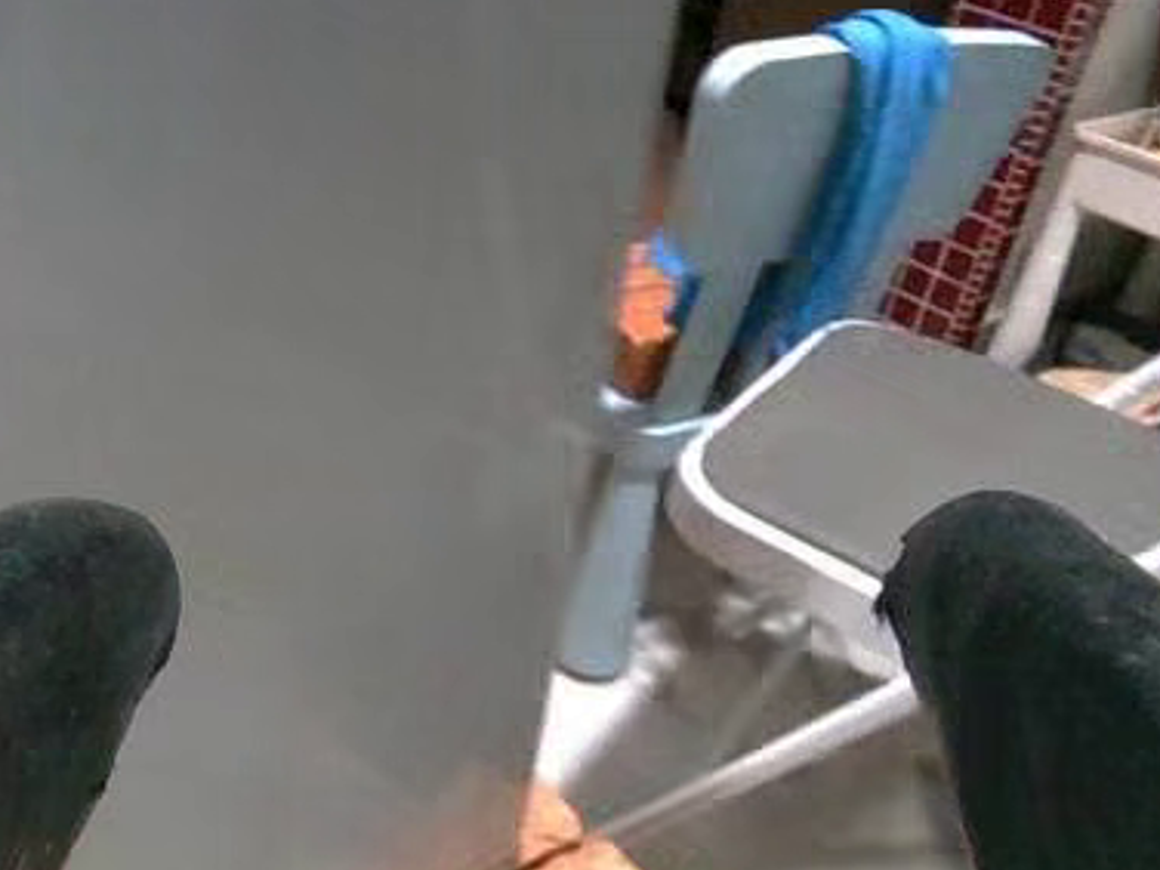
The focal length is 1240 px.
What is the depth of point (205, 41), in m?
0.34
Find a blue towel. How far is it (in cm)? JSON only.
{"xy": [899, 87], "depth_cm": 91.2}
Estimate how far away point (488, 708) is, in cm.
65.1
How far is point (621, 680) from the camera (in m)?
1.22
